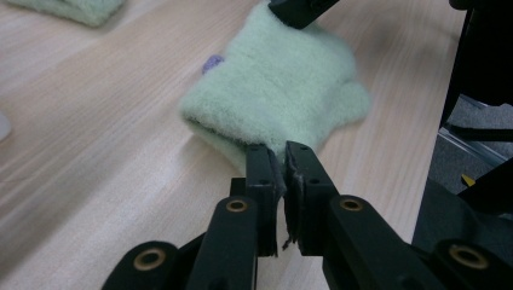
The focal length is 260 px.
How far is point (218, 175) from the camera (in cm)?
11.7
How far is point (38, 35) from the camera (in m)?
0.131
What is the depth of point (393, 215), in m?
0.131
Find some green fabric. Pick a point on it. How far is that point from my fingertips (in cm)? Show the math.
Where the fingertips would meet: at (278, 162), depth ~ 11.4 cm
Green fabric: at (282, 93), depth ~ 11.8 cm
Forward = object depth - fingertip depth = 11.8 - 11.4 = 0.4 cm
Right of the fingertips ~ 0.2 cm
Down from the fingertips ~ -3.1 cm
Straight-line distance = sqrt(forward**2 + right**2 + down**2) = sqrt(0.4**2 + 0.2**2 + (-3.1)**2) = 3.1 cm
